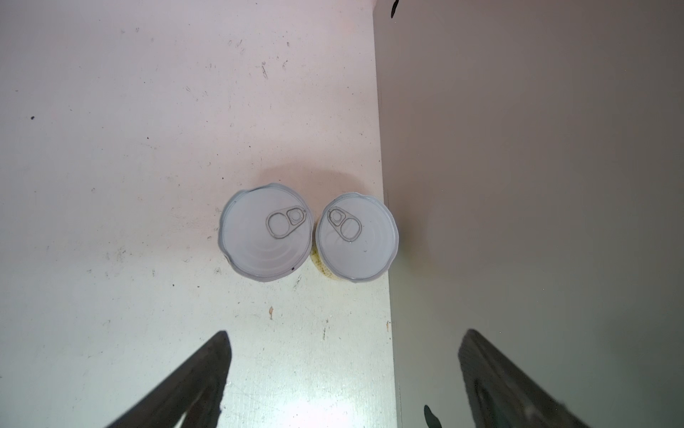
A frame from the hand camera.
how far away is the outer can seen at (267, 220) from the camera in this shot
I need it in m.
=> 0.193m.
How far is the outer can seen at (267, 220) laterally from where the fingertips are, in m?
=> Left 0.059m.
